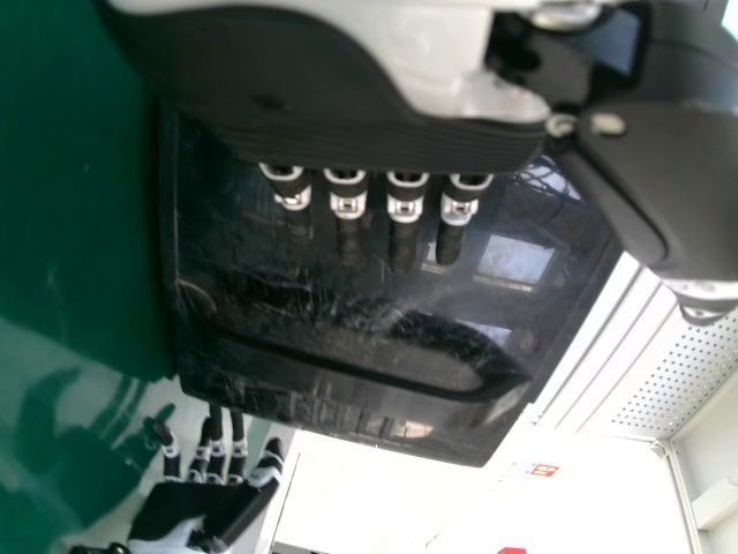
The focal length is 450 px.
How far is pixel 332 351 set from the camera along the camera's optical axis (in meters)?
0.26

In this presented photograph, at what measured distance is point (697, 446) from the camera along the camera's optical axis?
68.1 cm

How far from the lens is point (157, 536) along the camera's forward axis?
0.776 feet

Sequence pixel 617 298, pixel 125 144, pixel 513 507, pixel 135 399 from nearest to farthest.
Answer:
1. pixel 125 144
2. pixel 135 399
3. pixel 617 298
4. pixel 513 507

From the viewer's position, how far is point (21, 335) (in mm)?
150

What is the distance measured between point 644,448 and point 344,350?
0.82 m

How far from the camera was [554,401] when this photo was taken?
28.06 inches

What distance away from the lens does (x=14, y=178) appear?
0.13m

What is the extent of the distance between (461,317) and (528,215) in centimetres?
6.6

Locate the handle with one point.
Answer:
(359, 366)

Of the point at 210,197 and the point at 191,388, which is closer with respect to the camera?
the point at 210,197

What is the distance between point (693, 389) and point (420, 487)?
59.5cm

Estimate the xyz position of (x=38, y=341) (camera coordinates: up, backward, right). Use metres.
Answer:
(-0.033, -0.163, -0.147)

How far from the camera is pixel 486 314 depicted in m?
0.23

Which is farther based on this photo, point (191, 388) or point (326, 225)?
point (191, 388)

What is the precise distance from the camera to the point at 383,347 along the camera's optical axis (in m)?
0.25

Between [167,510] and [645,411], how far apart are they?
77.5cm

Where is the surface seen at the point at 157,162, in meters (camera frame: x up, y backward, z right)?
(0.055, -0.222, -0.118)
